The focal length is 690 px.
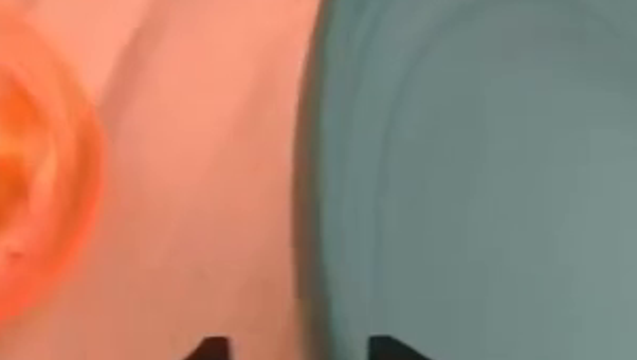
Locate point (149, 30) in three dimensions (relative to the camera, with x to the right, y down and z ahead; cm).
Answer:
(-8.6, -7.5, 34.6)

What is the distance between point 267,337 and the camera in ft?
0.993

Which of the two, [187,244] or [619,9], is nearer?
[619,9]

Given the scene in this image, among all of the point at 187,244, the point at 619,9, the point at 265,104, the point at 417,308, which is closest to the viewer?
the point at 417,308

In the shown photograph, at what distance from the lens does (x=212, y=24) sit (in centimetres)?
36.4

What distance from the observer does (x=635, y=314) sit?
18.5 centimetres

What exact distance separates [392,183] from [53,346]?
18.0cm

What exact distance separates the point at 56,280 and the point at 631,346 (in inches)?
8.31

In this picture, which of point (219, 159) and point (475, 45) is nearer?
point (475, 45)

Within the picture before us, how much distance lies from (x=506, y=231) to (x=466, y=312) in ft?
0.085

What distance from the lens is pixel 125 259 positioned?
29.1 centimetres

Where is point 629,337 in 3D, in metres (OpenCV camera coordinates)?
(0.079, 0.041, 0.181)

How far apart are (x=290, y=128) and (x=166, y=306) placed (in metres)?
0.116

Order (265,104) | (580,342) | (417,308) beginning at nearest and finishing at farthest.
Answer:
1. (417,308)
2. (580,342)
3. (265,104)

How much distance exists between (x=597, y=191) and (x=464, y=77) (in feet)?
0.164

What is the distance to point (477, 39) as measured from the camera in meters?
0.180

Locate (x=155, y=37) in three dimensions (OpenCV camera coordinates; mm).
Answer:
(-83, -72, 346)

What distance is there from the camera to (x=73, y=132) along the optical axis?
0.305 meters

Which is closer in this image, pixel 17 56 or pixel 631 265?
pixel 631 265

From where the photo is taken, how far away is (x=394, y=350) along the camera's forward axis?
9.9 cm

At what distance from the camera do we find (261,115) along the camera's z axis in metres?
0.352

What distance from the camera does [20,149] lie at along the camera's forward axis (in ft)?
0.957

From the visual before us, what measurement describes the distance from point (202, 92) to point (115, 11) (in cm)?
5.9
